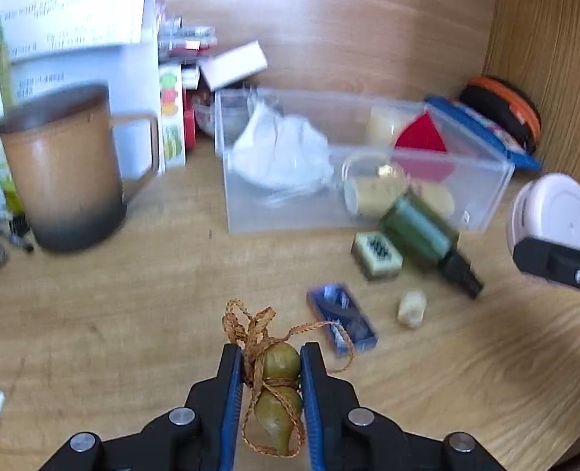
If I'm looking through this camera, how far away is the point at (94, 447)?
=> 0.054 m.
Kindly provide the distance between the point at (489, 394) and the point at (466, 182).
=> 0.174 m.
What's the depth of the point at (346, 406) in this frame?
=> 0.080 m.
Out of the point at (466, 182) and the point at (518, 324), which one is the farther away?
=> The point at (466, 182).
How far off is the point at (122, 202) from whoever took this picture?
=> 0.241 m.
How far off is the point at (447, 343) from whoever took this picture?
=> 0.187 m.
